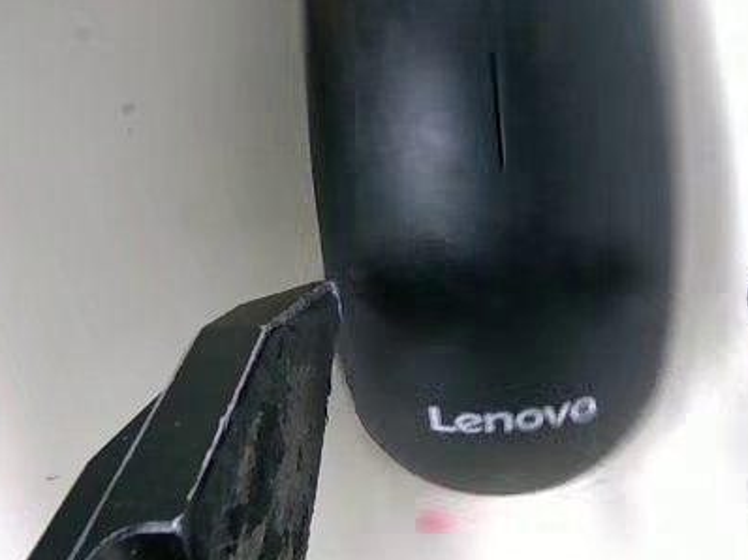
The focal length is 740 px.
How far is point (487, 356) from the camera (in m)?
0.111
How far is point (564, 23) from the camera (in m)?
0.111
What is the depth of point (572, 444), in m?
0.119
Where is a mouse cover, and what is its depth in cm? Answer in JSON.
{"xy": [485, 134], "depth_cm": 10.9}
